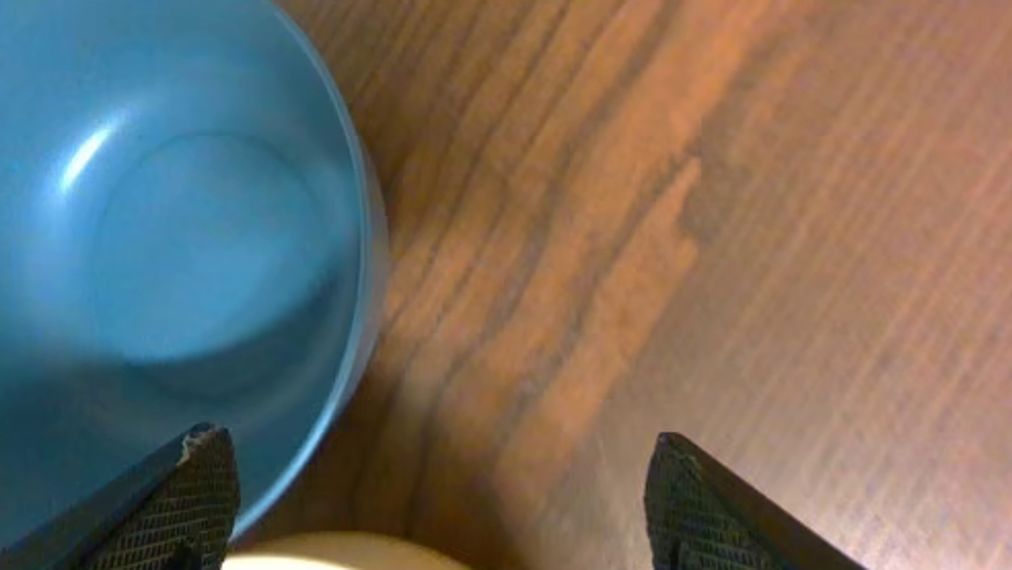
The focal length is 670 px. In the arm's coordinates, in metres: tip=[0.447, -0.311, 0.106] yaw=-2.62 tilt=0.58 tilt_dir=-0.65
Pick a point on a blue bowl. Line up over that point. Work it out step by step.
Blue bowl: at (105, 245)
Going straight down, the gripper lands at: (525, 392)
Error right in the image ≈ -0.154 m
Error up in the image ≈ 0.048 m
Image right, in the arm's axes = (cos(yaw), sin(yaw)) = (cos(-2.62), sin(-2.62)) = (-0.867, -0.498)
Image up, in the arm's axes = (-sin(yaw), cos(yaw)) = (0.498, -0.867)
Move = error right × image right + error up × image up = -0.154 × (-0.867, -0.498) + 0.048 × (0.498, -0.867) = (0.157, 0.035) m
Target = tip + move = (0.447, -0.311) + (0.157, 0.035) = (0.604, -0.276) m
Length of the move = √(0.157² + 0.035²) = 0.161 m
Lined up to begin with (within 0.02 m)? 0.161 ≥ 0.02, so no
